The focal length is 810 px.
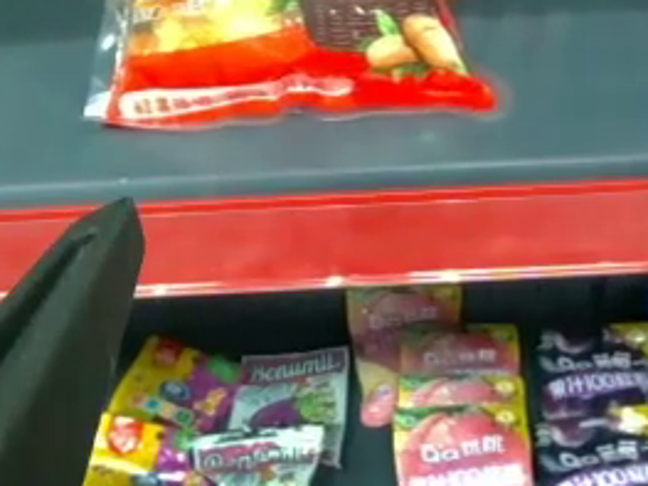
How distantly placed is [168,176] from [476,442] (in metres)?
0.411

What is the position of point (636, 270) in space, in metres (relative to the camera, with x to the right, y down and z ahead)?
(0.131, 0.012, 0.327)

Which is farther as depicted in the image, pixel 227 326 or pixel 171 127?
pixel 227 326

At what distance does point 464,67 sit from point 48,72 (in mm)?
210

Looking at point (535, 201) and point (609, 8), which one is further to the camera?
point (609, 8)

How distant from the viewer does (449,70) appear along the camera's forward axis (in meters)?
0.360

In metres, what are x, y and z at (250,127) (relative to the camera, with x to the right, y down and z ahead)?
(-0.032, -0.051, 0.366)

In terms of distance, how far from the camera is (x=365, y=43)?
13.92 inches

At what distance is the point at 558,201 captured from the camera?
31.9 cm

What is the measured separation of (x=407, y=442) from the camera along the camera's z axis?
0.661m

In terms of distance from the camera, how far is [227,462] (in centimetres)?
67.7

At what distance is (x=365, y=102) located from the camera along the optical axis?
1.201 feet

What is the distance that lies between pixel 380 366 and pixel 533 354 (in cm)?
14.5

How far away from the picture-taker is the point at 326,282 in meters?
0.338

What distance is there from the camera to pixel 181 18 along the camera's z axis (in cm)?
36.7

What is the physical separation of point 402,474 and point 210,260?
0.375 meters

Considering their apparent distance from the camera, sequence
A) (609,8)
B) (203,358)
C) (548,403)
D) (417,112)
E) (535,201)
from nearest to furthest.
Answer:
(535,201) < (417,112) < (609,8) < (548,403) < (203,358)

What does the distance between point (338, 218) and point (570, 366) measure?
0.468m

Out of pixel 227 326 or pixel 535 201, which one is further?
pixel 227 326

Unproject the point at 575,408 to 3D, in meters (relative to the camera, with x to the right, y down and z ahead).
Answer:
(0.223, 0.147, 0.691)

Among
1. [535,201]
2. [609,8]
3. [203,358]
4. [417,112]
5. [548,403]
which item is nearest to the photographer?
[535,201]

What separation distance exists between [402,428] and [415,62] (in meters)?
0.388

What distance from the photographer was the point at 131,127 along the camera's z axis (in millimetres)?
374
